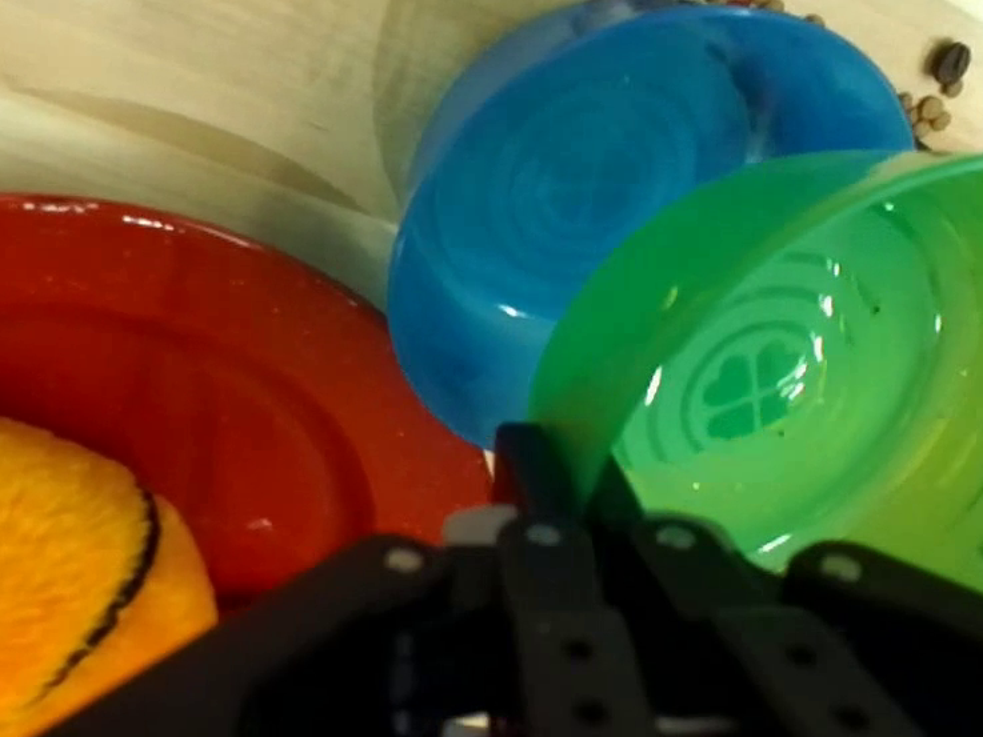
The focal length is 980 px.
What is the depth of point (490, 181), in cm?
23.9
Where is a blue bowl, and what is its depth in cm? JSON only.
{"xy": [594, 185], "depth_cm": 24.5}
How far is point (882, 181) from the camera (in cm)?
13.3
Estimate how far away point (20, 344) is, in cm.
25.1
